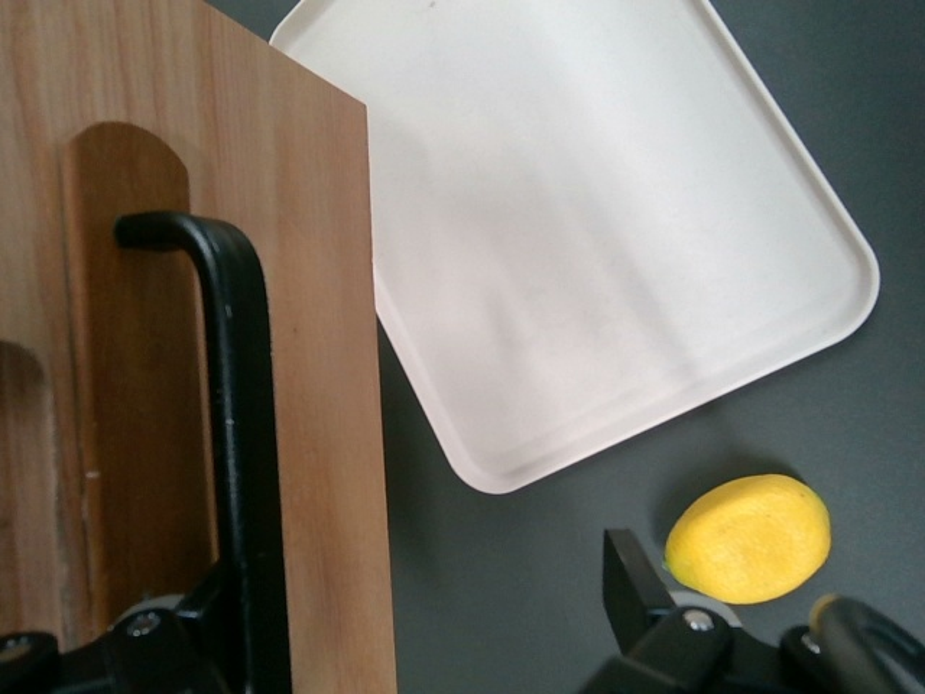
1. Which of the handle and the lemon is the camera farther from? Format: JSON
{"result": "lemon"}
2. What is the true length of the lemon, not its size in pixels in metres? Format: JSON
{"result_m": 0.082}
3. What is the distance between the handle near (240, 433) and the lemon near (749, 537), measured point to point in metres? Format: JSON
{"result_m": 0.256}
